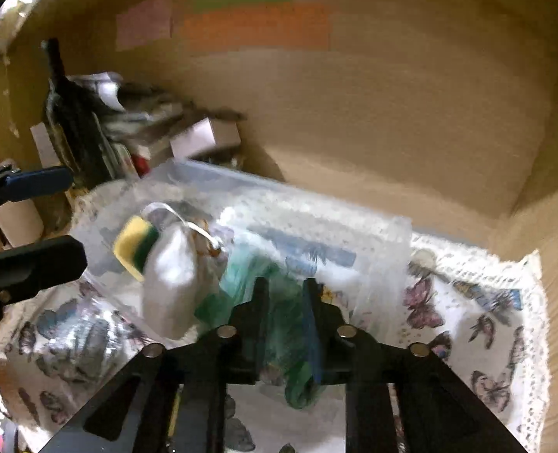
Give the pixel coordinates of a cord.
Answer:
(203, 232)

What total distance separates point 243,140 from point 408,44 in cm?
26.4

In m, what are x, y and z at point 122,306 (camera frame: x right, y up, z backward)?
(-0.154, -0.078, -0.189)

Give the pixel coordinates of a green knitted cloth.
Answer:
[290,343]

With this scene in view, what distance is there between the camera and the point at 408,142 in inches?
10.11

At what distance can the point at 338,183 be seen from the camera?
0.33m

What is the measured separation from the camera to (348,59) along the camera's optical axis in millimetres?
219

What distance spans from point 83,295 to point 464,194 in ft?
1.62

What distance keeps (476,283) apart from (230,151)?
359 millimetres

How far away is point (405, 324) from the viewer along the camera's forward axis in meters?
0.18

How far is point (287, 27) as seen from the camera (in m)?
0.21

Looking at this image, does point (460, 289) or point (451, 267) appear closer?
point (460, 289)

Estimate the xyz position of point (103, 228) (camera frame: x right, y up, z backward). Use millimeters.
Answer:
(-168, -1, -184)

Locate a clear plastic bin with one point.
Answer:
(329, 223)

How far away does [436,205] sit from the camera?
29.1 cm

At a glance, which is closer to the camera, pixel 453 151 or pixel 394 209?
pixel 453 151

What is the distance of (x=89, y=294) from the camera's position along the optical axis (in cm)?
19.1

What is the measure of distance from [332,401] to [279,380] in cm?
4.4

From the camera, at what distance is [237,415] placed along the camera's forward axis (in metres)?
0.13

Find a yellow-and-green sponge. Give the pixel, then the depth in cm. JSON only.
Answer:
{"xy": [135, 246], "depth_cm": 16.5}

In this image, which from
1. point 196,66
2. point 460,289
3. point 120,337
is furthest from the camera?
point 196,66
